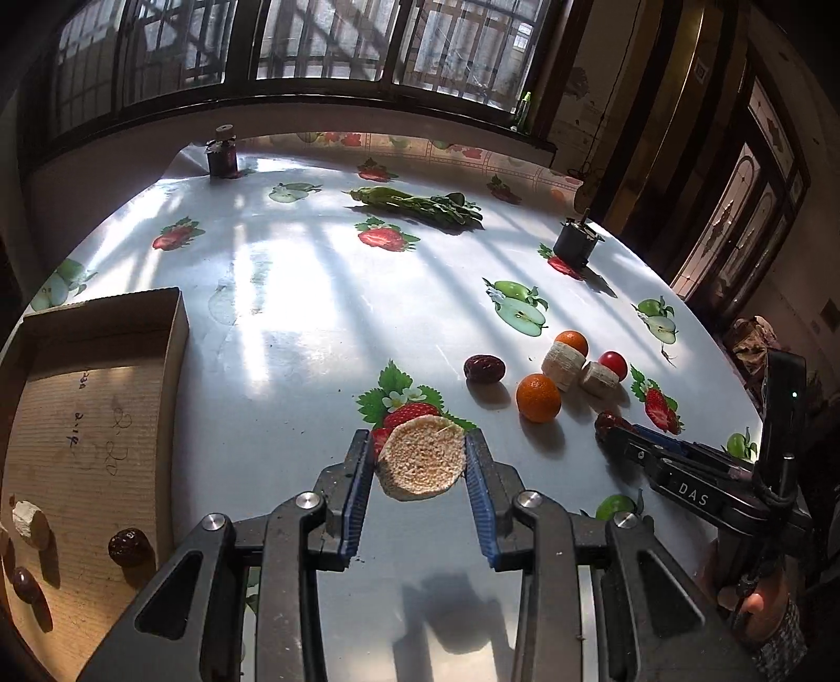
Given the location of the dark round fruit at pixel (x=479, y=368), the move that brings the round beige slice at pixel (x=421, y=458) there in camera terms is 0.043 m right, 0.026 m up and 0.121 m forward.
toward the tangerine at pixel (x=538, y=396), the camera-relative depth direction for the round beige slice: farther
